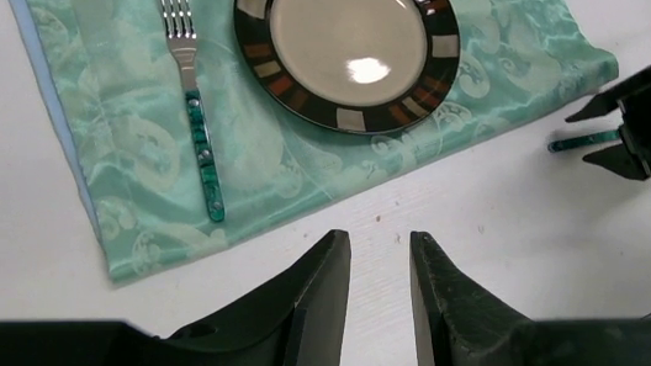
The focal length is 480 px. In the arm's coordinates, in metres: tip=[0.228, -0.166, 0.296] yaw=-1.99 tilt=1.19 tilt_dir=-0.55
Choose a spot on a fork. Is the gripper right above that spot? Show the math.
Fork: at (174, 0)
Where the gripper would land: (282, 293)
Error right in the picture ≈ -0.113 m
Error up in the picture ≈ 0.254 m
Picture right, in the arm's axes = (cos(yaw), sin(yaw)) = (cos(-1.99), sin(-1.99)) = (-0.407, -0.913)
Picture up, in the arm's axes = (-sin(yaw), cos(yaw)) = (0.913, -0.407)
Move = error right × picture right + error up × picture up = -0.113 × (-0.407, -0.913) + 0.254 × (0.913, -0.407) = (0.278, 0.000) m
Goal = tip + move = (0.228, -0.166) + (0.278, 0.000) = (0.506, -0.166) m
Length of the move = √(0.278² + 0.000²) = 0.278 m
Lined up (within 0.02 m)? 0.278 ≥ 0.02, so no
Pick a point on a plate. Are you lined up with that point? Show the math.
Plate: at (347, 25)
Where the gripper would land: (282, 293)
Error right in the picture ≈ 0.045 m
Error up in the picture ≈ 0.260 m
Picture right, in the arm's axes = (cos(yaw), sin(yaw)) = (cos(-1.99), sin(-1.99)) = (-0.407, -0.913)
Picture up, in the arm's axes = (-sin(yaw), cos(yaw)) = (0.913, -0.407)
Move = error right × picture right + error up × picture up = 0.045 × (-0.407, -0.913) + 0.260 × (0.913, -0.407) = (0.219, -0.147) m
Goal = tip + move = (0.228, -0.166) + (0.219, -0.147) = (0.447, -0.313) m
Length of the move = √(0.219² + (-0.147)²) = 0.264 m
Lined up (within 0.02 m)? 0.264 ≥ 0.02, so no
